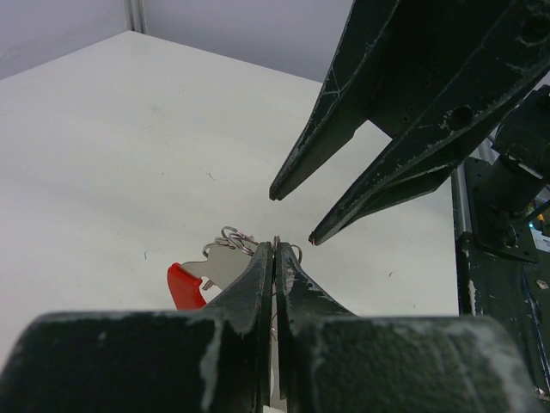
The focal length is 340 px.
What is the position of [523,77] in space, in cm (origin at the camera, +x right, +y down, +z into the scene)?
(7.8, -4.1, 10.6)

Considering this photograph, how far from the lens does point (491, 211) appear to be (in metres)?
0.432

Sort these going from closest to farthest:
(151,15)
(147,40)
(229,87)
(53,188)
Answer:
(53,188), (229,87), (147,40), (151,15)

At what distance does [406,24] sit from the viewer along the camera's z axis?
14.1 cm

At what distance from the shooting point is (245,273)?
0.106 metres

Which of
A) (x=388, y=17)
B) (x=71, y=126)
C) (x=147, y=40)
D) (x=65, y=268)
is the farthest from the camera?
(x=147, y=40)

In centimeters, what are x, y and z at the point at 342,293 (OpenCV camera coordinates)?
(6.0, 8.5, 32.6)

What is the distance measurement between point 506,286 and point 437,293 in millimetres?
83

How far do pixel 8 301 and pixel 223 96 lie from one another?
1.385 feet

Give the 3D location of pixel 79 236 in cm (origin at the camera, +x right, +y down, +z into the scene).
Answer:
(-19.9, 3.0, 32.9)

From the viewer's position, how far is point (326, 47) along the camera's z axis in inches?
27.09

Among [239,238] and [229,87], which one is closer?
[239,238]

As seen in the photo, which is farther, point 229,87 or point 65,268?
point 229,87

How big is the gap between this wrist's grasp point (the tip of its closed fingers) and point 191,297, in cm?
6.4

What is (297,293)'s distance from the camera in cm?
8.9

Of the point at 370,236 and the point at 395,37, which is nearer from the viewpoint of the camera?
the point at 395,37

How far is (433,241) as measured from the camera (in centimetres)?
39.6

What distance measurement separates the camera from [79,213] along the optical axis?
0.350 metres

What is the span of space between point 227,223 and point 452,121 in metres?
0.279

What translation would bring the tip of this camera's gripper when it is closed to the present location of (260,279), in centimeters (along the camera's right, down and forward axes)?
(-0.3, 0.2, -5.0)

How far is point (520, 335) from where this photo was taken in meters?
0.316

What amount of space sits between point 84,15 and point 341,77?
0.718 m

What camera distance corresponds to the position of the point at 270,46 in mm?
721

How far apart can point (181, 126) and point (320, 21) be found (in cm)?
37.5

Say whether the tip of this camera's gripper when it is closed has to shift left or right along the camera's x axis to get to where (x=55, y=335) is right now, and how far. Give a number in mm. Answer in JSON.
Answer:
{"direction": "left", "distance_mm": 19}

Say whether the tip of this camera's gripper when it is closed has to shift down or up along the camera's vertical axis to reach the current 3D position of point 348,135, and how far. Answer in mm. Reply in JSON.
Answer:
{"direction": "up", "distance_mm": 57}

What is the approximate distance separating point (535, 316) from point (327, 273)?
0.693ft
